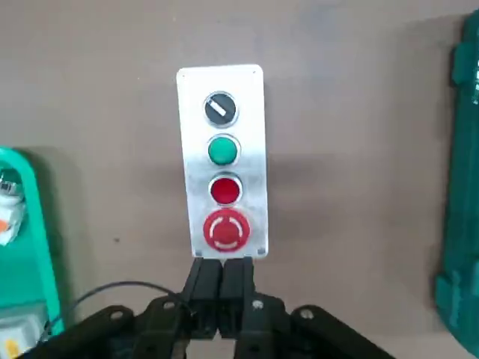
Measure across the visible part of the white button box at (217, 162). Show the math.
Physical size ≈ 7.0 cm
Edge pixels: (183, 164), (266, 160)
Size in the image = √((266 - 183)² + (164 - 160)²) = 83 px
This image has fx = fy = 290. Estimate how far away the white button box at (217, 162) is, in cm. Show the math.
Depth = focal length × physical size / size in the image = 290 × 7.0 / 83 = 24.5 cm
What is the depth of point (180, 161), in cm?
31.7
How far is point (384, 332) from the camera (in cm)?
35.8
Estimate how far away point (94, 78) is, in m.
0.30
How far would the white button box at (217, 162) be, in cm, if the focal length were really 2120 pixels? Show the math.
Depth = focal length × physical size / size in the image = 2120 × 7.0 / 83 = 178.8 cm
